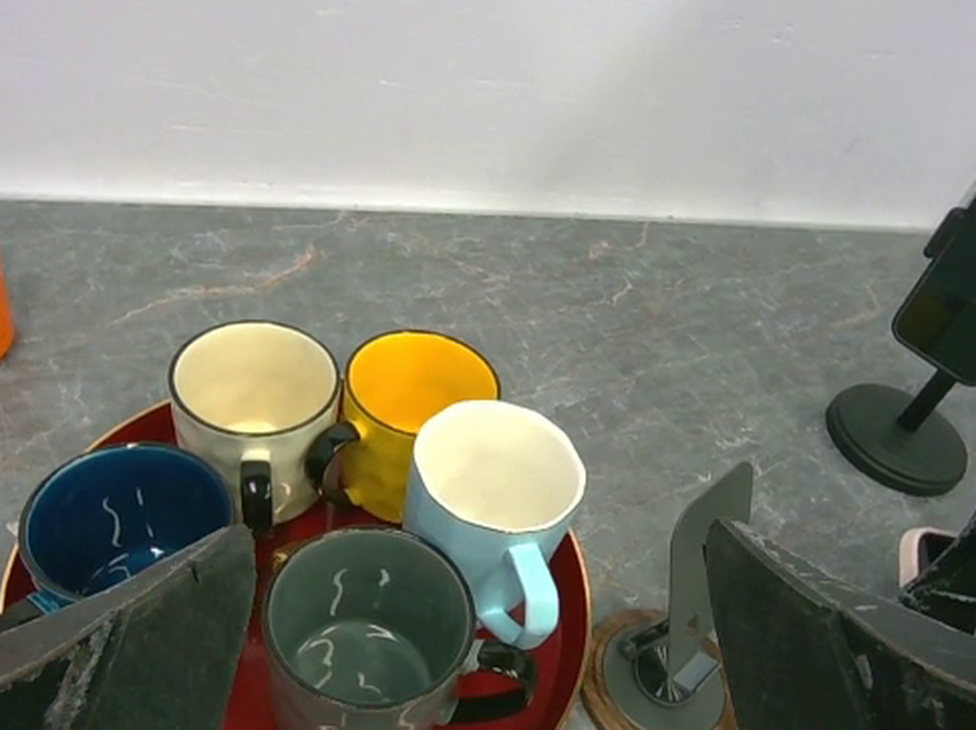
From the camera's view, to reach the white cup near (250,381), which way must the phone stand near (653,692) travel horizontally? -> left
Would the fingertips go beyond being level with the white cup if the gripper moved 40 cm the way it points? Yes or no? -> Yes.
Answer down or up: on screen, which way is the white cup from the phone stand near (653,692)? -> up
